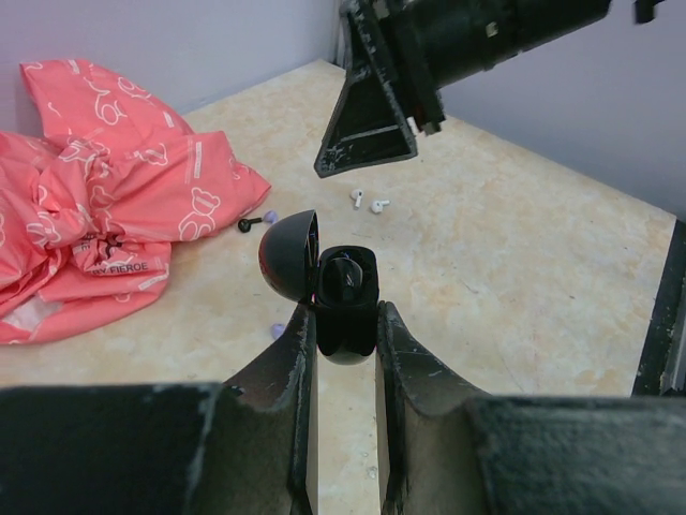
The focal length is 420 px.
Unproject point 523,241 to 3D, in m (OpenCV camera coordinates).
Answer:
(0.230, -0.021, 0.548)

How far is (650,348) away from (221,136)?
53.9cm

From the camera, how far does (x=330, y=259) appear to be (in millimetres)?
131

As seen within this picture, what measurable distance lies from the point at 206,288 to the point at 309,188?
0.680ft

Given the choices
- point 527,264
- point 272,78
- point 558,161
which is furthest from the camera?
point 272,78

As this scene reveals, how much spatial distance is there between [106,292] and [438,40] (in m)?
0.356

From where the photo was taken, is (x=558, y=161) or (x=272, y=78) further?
(x=272, y=78)

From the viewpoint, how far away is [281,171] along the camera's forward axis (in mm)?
593

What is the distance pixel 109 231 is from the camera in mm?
423

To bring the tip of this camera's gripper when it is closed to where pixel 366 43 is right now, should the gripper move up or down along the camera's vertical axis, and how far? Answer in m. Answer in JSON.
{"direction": "up", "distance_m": 0.143}

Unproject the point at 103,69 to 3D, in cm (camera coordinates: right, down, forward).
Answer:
(-30.4, -23.5, 51.4)

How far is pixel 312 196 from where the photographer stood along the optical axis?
56.2cm

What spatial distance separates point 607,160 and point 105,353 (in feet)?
2.512

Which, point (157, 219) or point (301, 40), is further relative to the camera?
point (301, 40)

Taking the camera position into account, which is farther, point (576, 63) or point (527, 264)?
point (576, 63)

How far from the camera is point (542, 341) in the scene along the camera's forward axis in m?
0.444

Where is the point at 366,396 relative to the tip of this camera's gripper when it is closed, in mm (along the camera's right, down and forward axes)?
(15, 106, 231)

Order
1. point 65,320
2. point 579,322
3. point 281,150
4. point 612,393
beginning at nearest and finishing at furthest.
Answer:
point 65,320, point 612,393, point 579,322, point 281,150

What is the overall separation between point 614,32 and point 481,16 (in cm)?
50.3

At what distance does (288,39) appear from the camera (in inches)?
30.67

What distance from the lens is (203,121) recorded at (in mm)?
656

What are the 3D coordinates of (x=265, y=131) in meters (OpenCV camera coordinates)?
(-0.131, -0.199, 0.657)

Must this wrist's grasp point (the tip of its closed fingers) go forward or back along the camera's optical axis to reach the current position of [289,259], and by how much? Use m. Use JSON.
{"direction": "back", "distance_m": 0.025}

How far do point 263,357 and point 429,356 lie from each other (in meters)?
0.038

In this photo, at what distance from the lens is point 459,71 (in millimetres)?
261

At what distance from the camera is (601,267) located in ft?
1.748

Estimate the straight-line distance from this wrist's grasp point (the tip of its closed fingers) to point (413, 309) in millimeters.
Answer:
314
